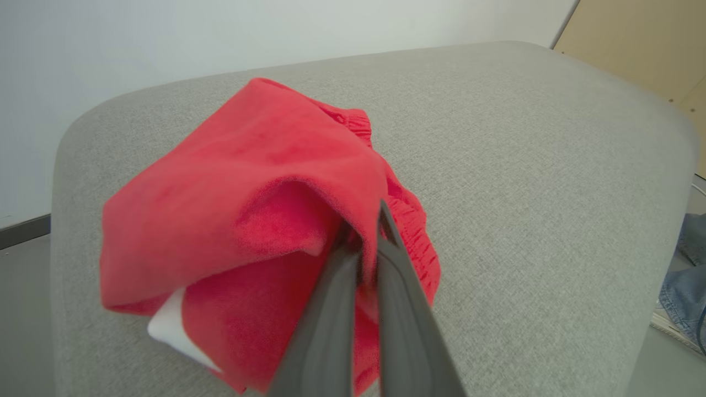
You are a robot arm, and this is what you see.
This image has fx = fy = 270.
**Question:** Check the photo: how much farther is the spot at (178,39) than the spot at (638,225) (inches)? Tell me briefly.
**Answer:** Roughly 8.2 inches.

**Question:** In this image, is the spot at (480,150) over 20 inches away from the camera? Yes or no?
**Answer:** No

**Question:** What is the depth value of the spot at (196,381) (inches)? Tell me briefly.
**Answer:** It's roughly 5.5 inches from the lens.

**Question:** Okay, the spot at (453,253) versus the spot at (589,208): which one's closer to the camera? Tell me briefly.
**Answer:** That's the spot at (453,253).

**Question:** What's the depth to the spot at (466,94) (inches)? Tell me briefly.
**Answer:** It's 13.2 inches away.

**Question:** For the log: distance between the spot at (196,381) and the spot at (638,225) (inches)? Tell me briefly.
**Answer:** Just about 14.1 inches.

